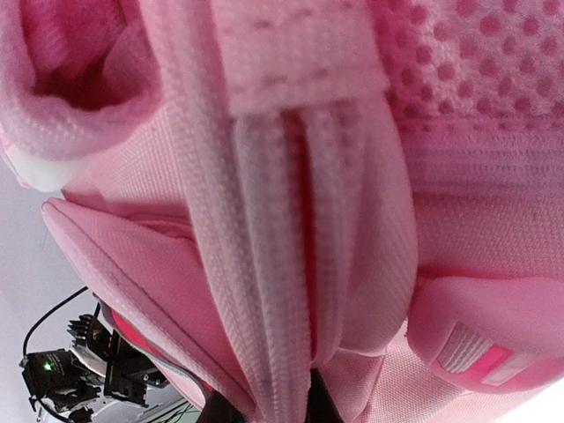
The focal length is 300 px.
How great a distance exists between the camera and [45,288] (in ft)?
2.143

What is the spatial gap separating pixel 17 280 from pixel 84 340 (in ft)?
2.118

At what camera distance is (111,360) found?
27.1 cm

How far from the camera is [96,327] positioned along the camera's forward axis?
25.5cm

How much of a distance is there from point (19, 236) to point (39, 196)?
4.94 inches

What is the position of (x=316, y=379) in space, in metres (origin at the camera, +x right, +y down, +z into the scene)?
(0.011, 0.045, 0.072)

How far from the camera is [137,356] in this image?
0.289 m

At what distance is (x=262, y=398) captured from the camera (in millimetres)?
62

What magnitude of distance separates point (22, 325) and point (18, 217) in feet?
0.989

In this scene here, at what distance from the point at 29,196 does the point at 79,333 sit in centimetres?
65.4

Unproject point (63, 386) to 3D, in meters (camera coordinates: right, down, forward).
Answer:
(-0.254, 0.208, 0.259)

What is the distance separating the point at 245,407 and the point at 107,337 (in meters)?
0.291

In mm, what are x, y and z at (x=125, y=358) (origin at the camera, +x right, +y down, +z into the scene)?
(-165, 161, 280)

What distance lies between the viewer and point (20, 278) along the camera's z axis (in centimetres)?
61.2

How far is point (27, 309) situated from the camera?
61.4cm

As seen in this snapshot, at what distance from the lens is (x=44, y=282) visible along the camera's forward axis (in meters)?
0.654

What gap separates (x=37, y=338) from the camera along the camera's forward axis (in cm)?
61.8
